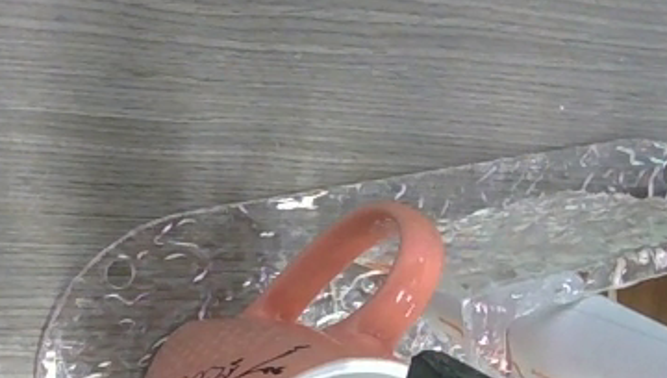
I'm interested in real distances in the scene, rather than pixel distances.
Going straight from the spot at x=508, y=189 to the spot at x=249, y=123 covers 4 inches.
The z-distance from the camera to the spot at x=249, y=123 is 11 inches.
The range from the camera to the spot at x=560, y=301 is 9 inches.
